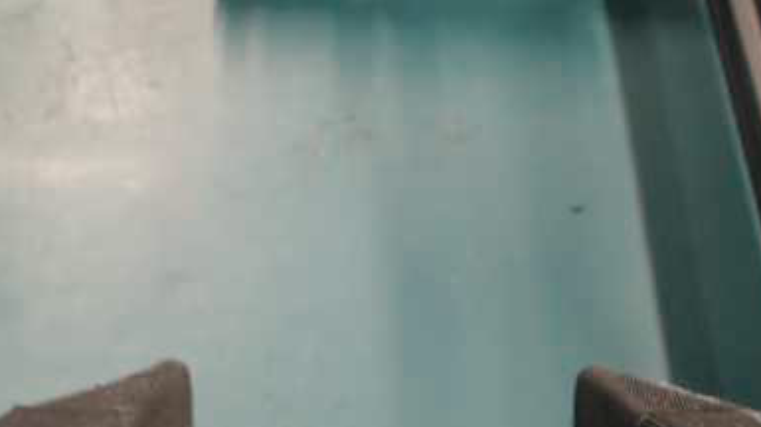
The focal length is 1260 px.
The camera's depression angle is 45°.
